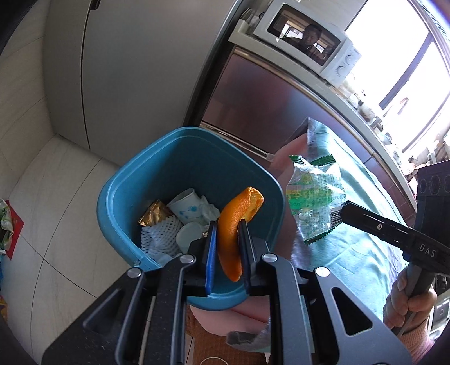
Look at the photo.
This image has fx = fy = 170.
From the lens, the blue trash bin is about twenty-seven centimetres away.
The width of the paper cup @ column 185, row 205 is seven centimetres.
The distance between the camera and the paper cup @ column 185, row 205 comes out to thirty-one centimetres.
